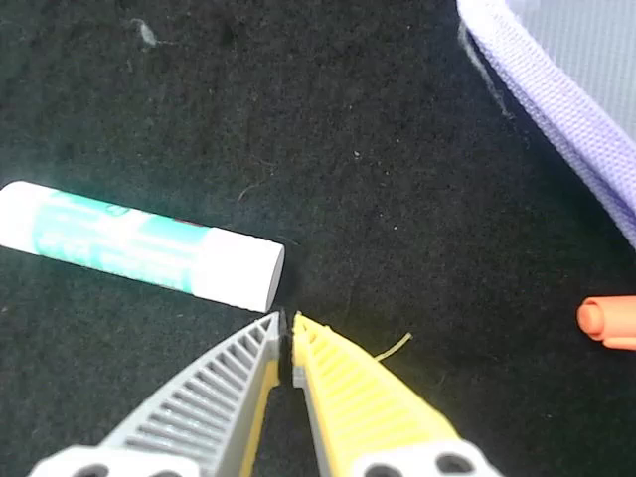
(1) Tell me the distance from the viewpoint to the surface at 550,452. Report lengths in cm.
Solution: Close to 14.7 centimetres.
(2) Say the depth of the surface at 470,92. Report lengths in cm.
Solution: About 16.2 centimetres from the camera.
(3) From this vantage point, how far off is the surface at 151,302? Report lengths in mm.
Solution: Around 163 millimetres.
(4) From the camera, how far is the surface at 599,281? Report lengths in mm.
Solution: Its depth is about 150 millimetres.
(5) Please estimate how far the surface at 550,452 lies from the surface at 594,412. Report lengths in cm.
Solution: About 1.9 centimetres apart.
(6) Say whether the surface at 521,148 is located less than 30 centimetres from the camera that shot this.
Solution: yes
